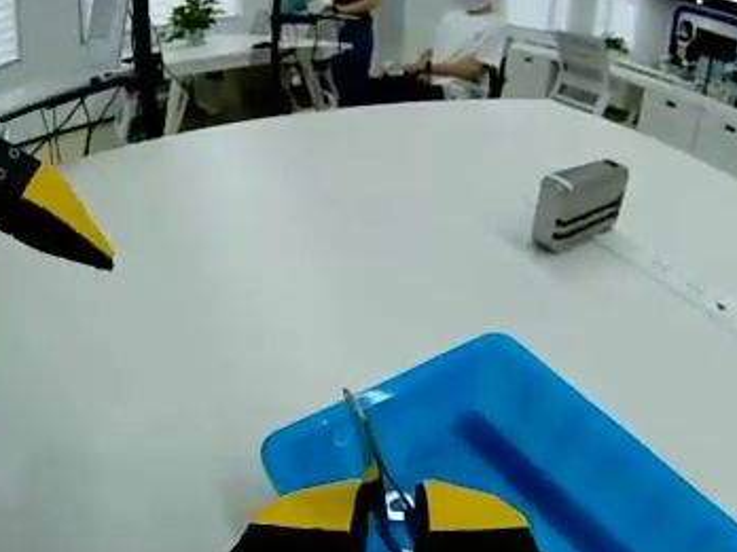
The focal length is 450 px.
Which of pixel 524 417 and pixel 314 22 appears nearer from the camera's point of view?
pixel 524 417

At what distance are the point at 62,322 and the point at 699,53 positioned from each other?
4.964 metres

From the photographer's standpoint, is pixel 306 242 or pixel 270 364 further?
pixel 306 242

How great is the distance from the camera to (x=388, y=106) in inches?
30.60

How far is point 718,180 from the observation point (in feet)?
1.959

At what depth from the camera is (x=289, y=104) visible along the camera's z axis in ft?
6.647

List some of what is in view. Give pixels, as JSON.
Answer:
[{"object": "thin metal tweezers", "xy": [361, 415]}]

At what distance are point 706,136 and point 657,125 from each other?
0.302 metres

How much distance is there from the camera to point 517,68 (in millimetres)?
2641

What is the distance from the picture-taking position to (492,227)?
1.326ft

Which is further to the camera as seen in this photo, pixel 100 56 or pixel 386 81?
pixel 386 81

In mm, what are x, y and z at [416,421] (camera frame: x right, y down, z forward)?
(21, 66, 193)

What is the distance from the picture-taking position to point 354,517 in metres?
0.083

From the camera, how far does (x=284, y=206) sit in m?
0.425

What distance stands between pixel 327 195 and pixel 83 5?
417.3 centimetres

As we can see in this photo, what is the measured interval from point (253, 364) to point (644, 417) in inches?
9.22

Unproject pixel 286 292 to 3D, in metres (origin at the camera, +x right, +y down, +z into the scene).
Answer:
(-0.058, 0.012, 0.313)

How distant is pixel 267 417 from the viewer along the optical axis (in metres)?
0.222
